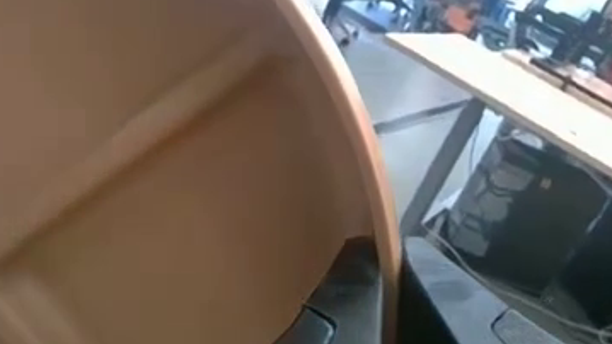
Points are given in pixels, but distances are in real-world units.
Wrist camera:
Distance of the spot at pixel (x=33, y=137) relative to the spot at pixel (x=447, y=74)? 1.713 metres
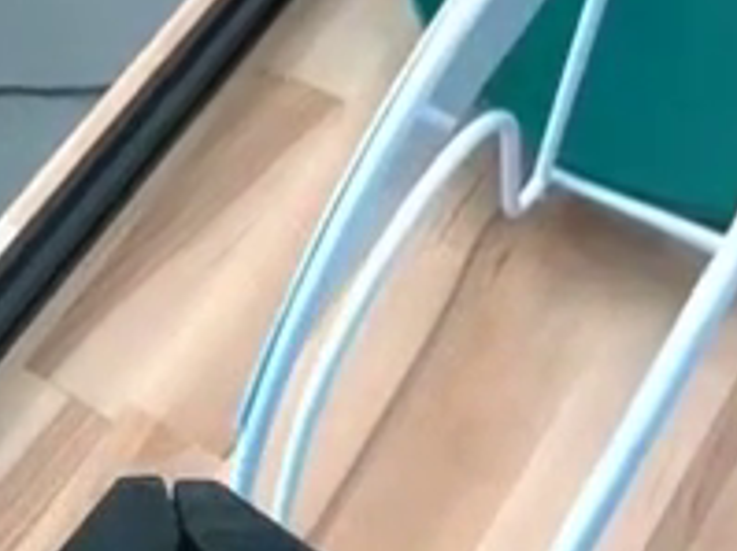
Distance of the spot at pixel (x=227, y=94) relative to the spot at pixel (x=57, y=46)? 1.210 metres
